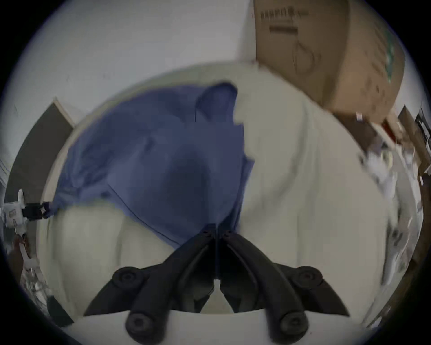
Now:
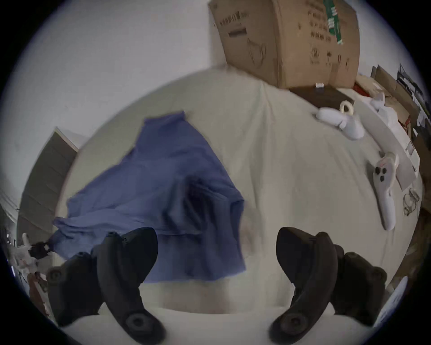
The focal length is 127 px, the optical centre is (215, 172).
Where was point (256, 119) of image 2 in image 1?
[308, 149]
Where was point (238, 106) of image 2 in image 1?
[283, 120]
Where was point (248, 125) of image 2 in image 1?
[299, 157]
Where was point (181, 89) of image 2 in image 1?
[202, 76]
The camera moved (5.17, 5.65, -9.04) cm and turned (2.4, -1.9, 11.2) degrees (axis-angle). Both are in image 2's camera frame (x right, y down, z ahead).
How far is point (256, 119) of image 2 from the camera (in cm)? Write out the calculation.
Same point in image 1: (308, 149)
Lens distortion: too large to triangulate
Estimated depth ≈ 24.8 cm
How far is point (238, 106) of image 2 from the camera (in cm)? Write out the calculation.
Same point in image 1: (283, 120)
Lens distortion: too large to triangulate
Estimated depth ≈ 29.1 cm
